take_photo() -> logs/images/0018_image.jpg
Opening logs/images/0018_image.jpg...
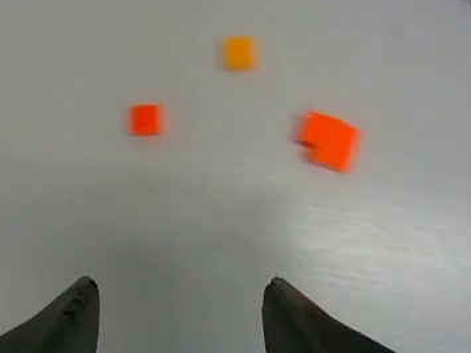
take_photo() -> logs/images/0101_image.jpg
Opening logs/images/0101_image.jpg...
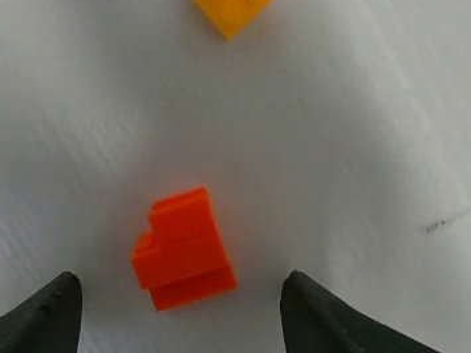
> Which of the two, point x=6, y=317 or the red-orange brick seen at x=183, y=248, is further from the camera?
the red-orange brick seen at x=183, y=248
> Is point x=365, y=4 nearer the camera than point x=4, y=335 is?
no
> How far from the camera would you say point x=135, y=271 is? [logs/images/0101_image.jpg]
13.3 cm
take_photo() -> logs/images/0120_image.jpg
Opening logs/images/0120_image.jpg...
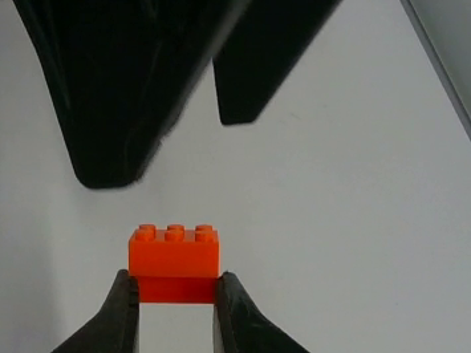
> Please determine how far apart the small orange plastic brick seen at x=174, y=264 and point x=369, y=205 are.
34.8 cm
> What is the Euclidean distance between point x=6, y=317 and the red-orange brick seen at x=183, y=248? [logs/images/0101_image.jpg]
4.6 cm
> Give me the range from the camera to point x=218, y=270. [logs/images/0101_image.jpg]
13.7 cm
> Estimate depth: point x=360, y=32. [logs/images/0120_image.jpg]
57.9 cm
